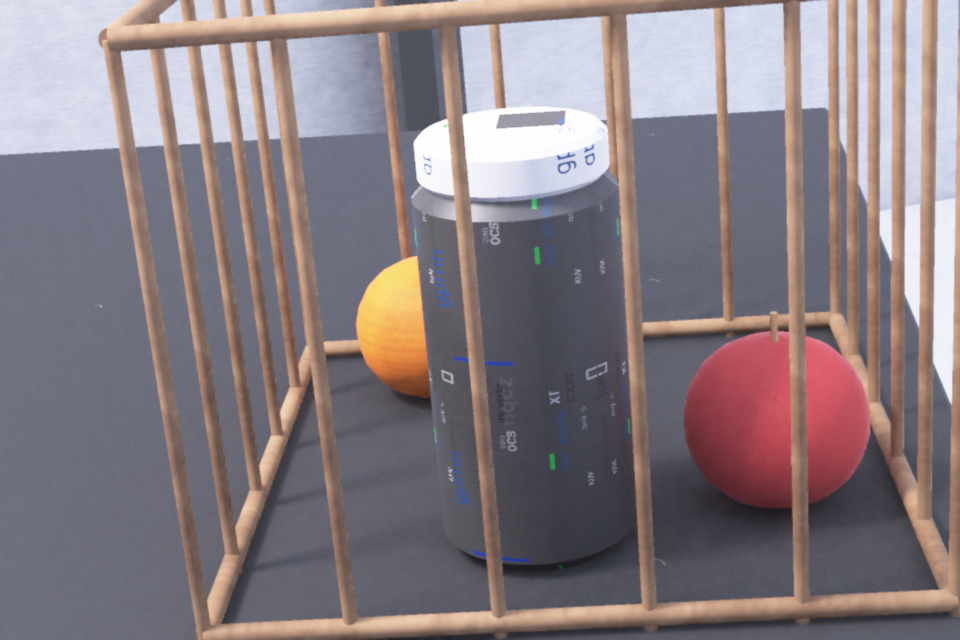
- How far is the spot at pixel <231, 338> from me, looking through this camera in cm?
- 59.4 cm.
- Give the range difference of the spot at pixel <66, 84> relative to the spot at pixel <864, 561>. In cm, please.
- 276.4 cm.
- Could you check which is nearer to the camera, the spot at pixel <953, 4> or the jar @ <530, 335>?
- The jar @ <530, 335>.
